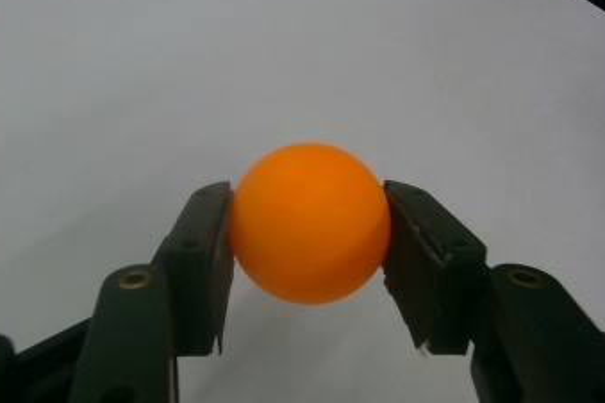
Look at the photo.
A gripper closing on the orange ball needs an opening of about three centimetres.
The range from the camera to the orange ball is seven centimetres.
